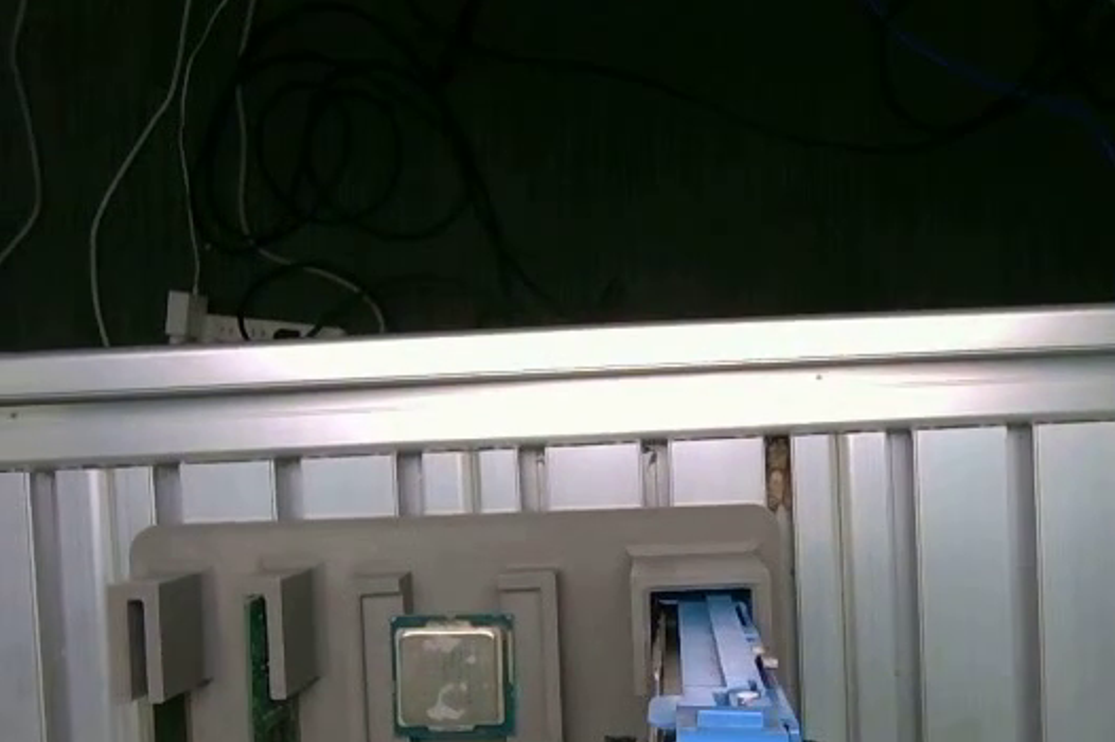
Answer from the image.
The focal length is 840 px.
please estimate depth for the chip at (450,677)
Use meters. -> Approx. 0.253 m
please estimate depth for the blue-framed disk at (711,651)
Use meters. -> Approx. 0.184 m
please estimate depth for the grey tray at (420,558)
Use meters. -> Approx. 0.263 m
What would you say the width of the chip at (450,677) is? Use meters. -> Approx. 0.037 m
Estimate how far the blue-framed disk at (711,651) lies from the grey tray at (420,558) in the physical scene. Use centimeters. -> Approx. 11.8 cm
